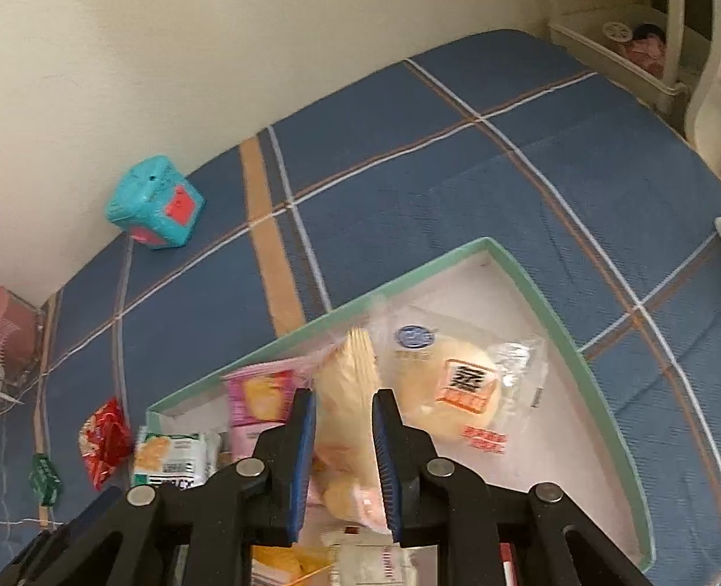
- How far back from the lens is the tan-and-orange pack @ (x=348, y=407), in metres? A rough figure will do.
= 0.15
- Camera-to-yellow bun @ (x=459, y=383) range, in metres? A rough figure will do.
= 0.16
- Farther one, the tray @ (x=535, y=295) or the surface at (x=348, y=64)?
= surface at (x=348, y=64)
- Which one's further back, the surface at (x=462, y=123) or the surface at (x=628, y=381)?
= surface at (x=462, y=123)
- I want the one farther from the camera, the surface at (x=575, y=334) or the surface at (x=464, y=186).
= surface at (x=464, y=186)
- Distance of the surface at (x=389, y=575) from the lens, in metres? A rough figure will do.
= 0.15
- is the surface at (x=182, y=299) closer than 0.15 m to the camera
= no
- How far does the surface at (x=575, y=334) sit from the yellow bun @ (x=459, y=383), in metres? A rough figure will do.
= 0.10
